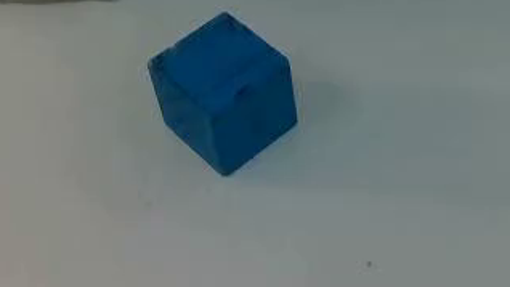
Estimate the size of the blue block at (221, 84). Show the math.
Physical span ≈ 6.6 cm
Edge pixels: (186, 37), (267, 145)
Span in the image = √((267 - 186)² + (145 - 37)²) = 135 px
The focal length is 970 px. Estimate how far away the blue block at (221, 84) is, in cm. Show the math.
Distance = focal length × physical span / span in the image = 970 × 6.6 / 135 = 47.4 cm
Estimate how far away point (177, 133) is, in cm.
49.4
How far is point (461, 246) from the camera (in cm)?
44.6
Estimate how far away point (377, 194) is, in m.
0.47
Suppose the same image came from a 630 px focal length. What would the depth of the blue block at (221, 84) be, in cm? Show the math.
Distance = focal length × physical span / span in the image = 630 × 6.6 / 135 = 30.8 cm
